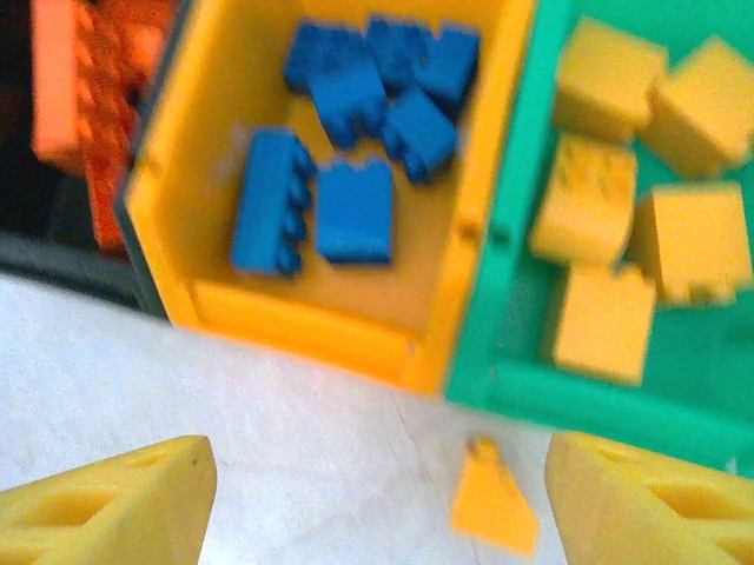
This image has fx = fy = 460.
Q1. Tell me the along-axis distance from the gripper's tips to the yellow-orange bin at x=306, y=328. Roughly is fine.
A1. approximately 0.09m

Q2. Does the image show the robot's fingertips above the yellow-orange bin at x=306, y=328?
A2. no

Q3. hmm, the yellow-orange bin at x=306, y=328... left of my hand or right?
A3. left

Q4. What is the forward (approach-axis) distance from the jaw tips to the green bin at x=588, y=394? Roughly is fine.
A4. approximately 0.06m

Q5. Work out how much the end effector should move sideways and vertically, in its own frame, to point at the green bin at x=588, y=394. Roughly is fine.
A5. right by 0.07m and down by 0.03m

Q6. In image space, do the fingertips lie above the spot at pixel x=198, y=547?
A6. yes

